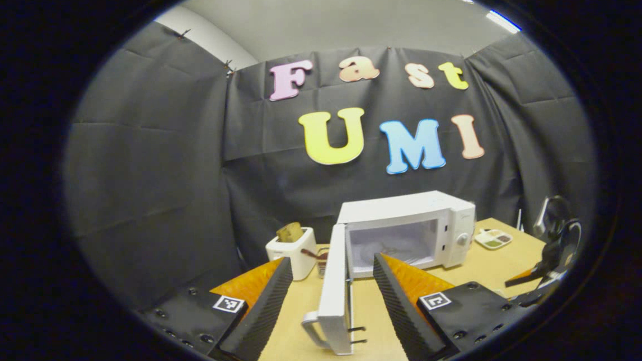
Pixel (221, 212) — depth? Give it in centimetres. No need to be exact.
88 centimetres

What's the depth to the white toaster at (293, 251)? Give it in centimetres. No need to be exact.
55 centimetres

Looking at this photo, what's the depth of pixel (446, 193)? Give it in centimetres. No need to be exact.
83 centimetres

